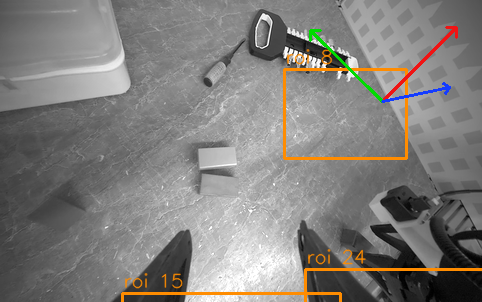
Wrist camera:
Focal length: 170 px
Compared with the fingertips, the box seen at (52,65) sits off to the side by 0.210 meters left.
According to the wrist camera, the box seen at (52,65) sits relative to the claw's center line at 0.079 meters up.
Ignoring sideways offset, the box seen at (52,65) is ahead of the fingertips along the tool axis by 0.140 meters.
